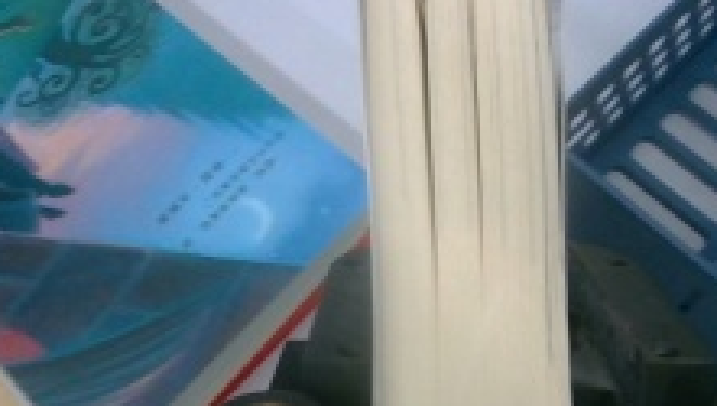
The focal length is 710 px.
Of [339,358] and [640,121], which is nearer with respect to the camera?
[339,358]

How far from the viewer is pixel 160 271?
314 mm

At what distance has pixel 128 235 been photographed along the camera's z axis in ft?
1.06

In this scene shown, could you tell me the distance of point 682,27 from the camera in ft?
1.02

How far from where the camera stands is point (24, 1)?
1.283 feet

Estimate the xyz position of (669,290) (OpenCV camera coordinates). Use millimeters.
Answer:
(121, 34, 264)

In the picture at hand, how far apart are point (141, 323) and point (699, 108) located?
290 mm

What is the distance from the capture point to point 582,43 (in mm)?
387

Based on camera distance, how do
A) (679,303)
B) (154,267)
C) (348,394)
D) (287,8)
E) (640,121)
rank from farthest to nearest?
1. (287,8)
2. (640,121)
3. (154,267)
4. (679,303)
5. (348,394)

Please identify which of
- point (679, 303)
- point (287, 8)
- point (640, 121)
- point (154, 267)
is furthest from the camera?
point (287, 8)

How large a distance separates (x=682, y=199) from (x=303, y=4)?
238mm

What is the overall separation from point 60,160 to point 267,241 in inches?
4.45

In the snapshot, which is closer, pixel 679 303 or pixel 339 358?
pixel 339 358

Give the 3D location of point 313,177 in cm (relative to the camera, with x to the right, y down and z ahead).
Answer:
(-1.9, -1.1, 32.1)

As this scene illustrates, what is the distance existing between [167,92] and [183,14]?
0.10m

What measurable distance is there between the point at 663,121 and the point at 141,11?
274 mm

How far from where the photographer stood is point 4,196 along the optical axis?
34.3 centimetres

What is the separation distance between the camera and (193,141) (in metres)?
0.34

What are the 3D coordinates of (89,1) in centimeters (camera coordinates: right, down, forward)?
(-13.8, -10.4, 38.5)

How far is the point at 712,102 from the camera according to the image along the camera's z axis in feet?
1.17

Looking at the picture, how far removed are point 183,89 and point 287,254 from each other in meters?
0.10

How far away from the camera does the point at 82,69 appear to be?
0.37 metres
